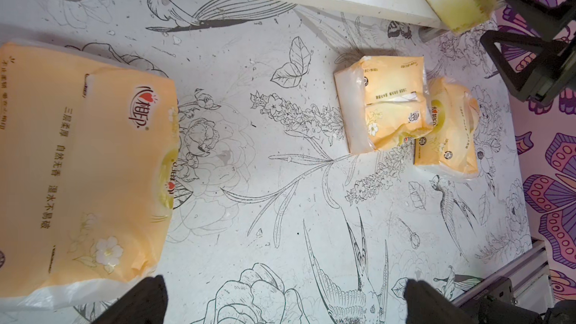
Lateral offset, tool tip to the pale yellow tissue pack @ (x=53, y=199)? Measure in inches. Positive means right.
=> -4.9
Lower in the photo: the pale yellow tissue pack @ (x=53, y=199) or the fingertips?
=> the fingertips
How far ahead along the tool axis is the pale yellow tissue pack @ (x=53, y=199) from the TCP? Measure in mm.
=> 49
